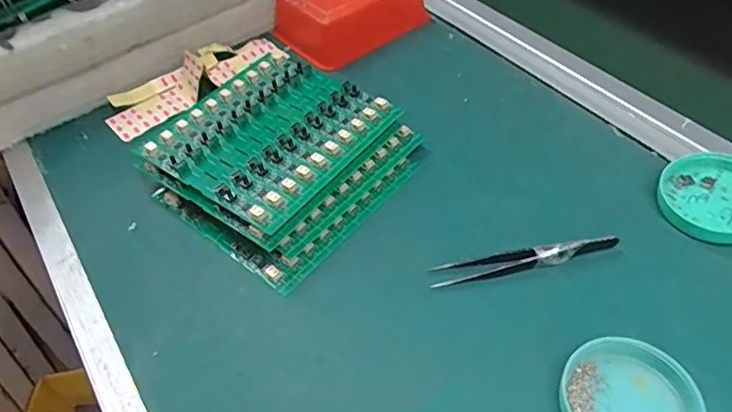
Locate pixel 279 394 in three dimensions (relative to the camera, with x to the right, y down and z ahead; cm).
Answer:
(-4.6, 10.1, 29.8)

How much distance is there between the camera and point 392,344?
0.319 meters

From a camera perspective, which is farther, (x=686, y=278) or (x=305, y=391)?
(x=686, y=278)

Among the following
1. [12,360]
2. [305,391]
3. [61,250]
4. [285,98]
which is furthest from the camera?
[12,360]

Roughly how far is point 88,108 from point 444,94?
0.306 meters

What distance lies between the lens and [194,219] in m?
0.384

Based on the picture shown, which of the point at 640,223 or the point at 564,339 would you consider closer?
the point at 564,339

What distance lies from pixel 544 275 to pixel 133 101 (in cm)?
36.1

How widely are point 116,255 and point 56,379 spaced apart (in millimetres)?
725

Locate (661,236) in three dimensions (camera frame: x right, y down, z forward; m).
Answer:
(0.188, 0.019, 0.356)

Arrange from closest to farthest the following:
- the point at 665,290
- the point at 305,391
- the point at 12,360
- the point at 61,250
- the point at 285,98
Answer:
1. the point at 305,391
2. the point at 665,290
3. the point at 61,250
4. the point at 285,98
5. the point at 12,360

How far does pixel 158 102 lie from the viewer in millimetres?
478

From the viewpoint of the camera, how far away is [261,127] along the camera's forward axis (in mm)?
405

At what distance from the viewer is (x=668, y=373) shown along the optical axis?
289mm

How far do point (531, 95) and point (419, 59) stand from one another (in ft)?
0.348

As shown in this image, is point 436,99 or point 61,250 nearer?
point 61,250

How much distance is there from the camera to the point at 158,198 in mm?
398

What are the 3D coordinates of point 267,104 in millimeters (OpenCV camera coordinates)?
(-74, -76, 421)

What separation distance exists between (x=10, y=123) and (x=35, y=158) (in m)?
0.033

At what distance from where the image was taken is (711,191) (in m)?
0.369

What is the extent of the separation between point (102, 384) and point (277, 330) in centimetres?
10.0

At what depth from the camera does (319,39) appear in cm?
49.9

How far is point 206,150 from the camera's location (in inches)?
15.21
